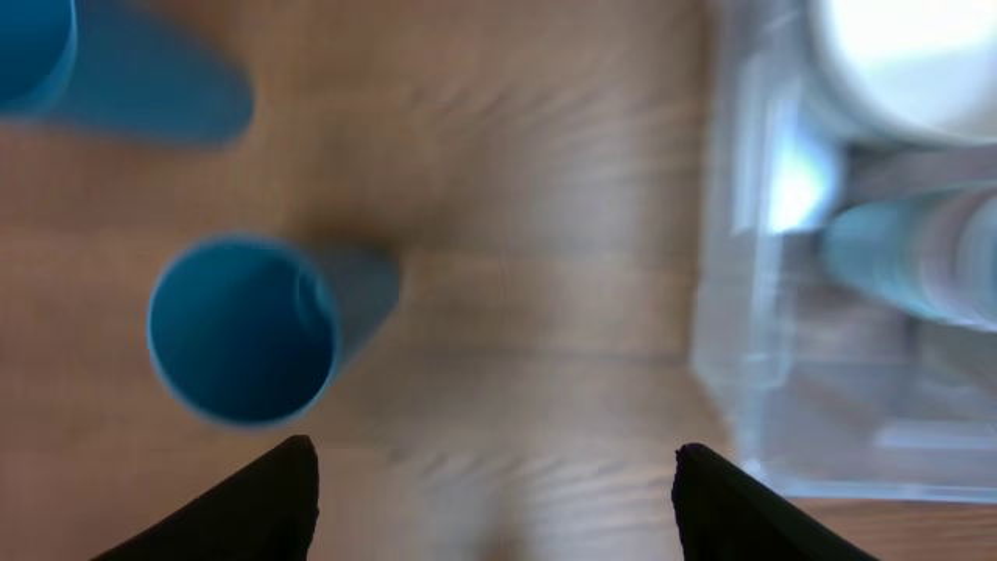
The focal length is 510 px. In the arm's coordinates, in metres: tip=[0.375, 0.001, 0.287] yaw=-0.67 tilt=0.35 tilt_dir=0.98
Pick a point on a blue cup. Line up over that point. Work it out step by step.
Blue cup: pixel (268, 309)
Spot straight below the gripper: (511, 285)
Gap right in the image ~ -0.165 m
Gap up in the image ~ -0.012 m
Image right, in the arm's axes = (cos(yaw), sin(yaw)) = (cos(-0.67), sin(-0.67)) = (0.784, -0.621)
Image up, in the arm's axes = (-sin(yaw), cos(yaw)) = (0.621, 0.784)
Move = gap right * image right + gap up * image up = -0.165 * (0.784, -0.621) + (-0.012) * (0.621, 0.784) = (-0.137, 0.093) m
Target = tip + move = (0.375, 0.001) + (-0.137, 0.093) = (0.238, 0.094) m
Distance to move = sqrt((-0.137)**2 + 0.093**2) = 0.166 m
Lined up before moving (within 0.02 m)? 0.166 >= 0.02, so no
